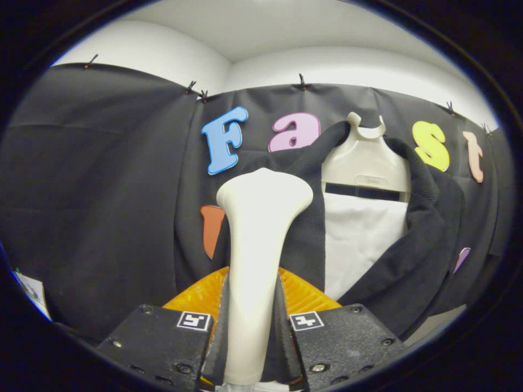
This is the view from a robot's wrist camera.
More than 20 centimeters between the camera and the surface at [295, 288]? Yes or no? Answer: No
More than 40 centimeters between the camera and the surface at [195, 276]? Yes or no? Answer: Yes
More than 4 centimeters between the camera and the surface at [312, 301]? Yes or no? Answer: Yes
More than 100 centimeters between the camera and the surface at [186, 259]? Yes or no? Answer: No
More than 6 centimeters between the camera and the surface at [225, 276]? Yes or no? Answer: Yes
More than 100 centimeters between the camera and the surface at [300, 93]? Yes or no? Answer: No
